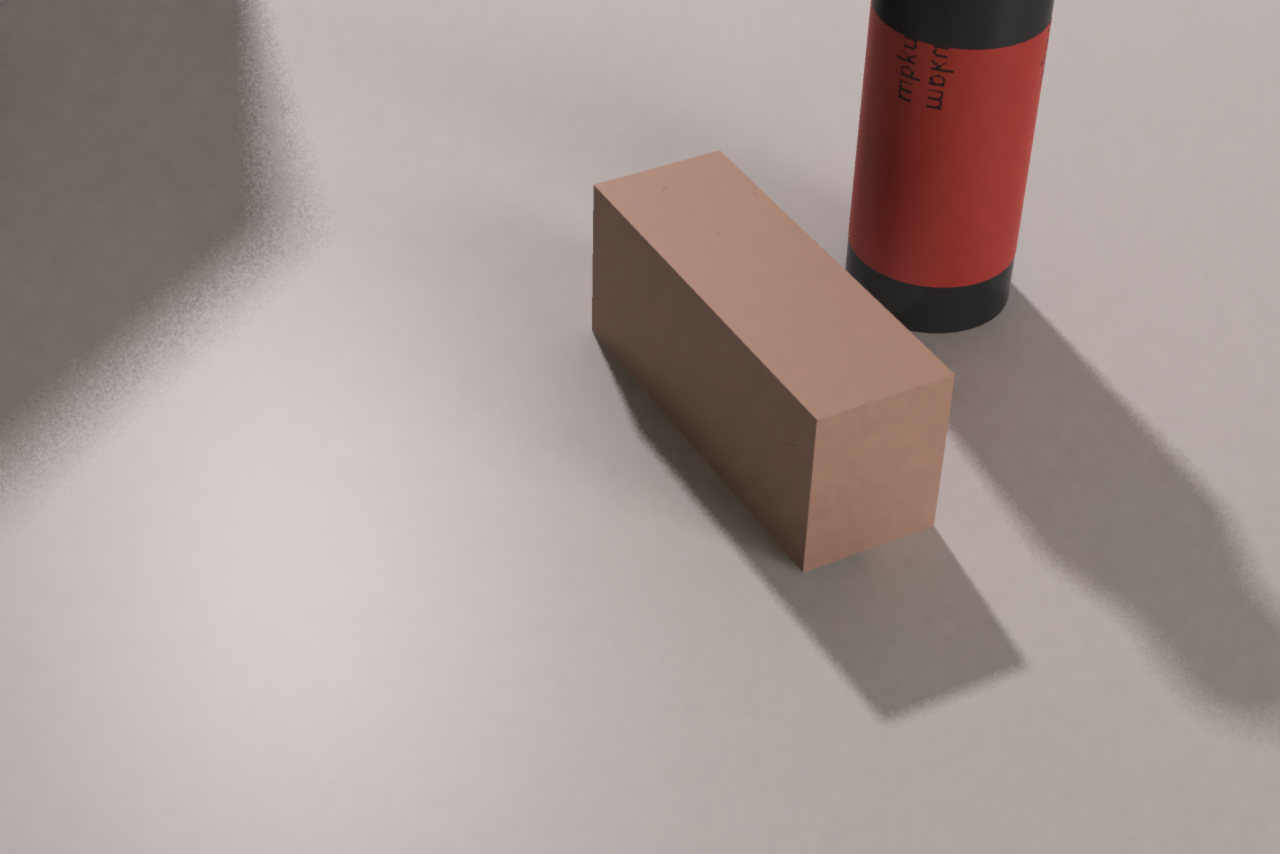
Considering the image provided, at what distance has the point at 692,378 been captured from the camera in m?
0.547

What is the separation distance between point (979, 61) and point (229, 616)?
22.3 centimetres

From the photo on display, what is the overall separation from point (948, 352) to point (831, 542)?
0.091 meters

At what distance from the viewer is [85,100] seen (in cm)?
68.2

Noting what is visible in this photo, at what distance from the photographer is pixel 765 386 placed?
0.513 metres

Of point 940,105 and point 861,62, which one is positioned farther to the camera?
point 861,62

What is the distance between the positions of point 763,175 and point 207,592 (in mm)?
227

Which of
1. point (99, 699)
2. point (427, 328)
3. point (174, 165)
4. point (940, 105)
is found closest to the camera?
point (99, 699)

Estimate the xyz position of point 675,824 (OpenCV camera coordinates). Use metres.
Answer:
(0.007, 0.082, 0.463)

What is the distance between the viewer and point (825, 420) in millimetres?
496

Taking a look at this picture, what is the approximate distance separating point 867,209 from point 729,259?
61mm

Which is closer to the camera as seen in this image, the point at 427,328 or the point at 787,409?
the point at 787,409

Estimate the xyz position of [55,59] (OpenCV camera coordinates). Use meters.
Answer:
(-0.182, -0.115, 0.700)

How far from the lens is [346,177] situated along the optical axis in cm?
65.1

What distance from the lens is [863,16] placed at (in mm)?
734

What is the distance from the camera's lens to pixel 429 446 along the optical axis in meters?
0.557

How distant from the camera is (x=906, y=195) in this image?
0.575 metres
